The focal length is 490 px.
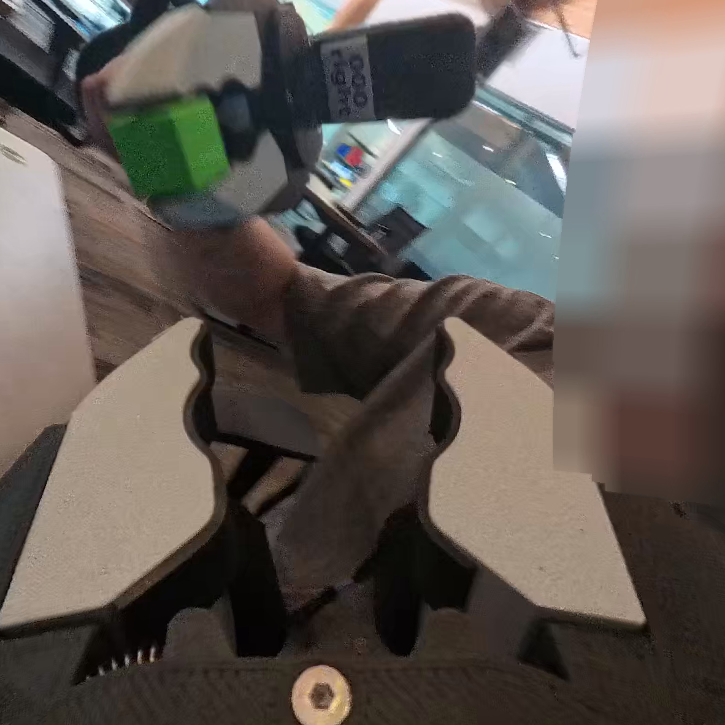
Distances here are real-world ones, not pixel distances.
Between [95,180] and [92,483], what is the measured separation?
10.575 ft

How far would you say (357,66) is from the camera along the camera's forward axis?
25.1 cm

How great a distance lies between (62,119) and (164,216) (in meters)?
2.00

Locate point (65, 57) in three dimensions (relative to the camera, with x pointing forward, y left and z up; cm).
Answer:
(155.8, 98.8, 101.2)

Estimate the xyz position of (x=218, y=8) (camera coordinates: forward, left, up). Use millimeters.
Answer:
(177, 53, 130)

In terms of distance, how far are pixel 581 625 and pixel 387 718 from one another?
0.03 meters

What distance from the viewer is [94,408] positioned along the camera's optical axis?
0.09 m

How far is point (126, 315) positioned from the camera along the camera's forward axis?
1.97 m

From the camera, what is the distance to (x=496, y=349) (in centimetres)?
11.4

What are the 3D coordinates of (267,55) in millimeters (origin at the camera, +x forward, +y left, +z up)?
(217, 44, 137)

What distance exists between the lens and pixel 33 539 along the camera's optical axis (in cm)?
6.6

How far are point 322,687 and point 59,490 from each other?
0.166ft

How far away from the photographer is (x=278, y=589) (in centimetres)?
39.6

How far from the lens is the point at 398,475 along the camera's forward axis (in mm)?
409

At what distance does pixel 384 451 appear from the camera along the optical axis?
0.43 metres

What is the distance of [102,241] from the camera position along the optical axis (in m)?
2.25
